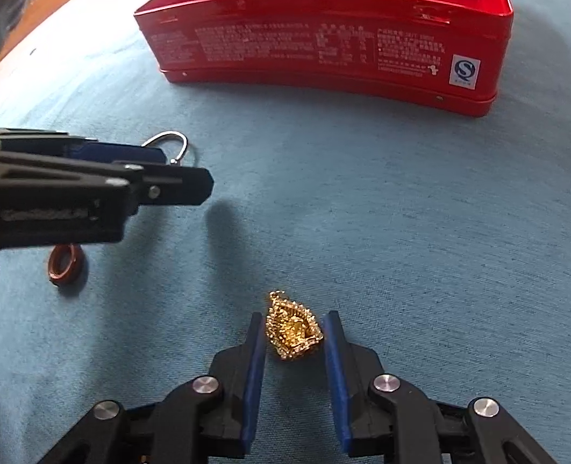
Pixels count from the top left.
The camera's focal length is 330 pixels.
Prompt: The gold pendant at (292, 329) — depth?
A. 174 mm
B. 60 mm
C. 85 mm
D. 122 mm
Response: D. 122 mm

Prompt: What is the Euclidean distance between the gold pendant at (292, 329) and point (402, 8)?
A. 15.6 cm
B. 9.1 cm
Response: A. 15.6 cm

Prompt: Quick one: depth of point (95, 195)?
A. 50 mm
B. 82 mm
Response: B. 82 mm

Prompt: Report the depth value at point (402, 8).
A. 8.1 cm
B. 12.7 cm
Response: B. 12.7 cm

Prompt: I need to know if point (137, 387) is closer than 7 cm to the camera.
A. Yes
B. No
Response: B. No

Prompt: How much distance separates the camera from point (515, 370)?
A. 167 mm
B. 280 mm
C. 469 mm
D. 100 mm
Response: D. 100 mm

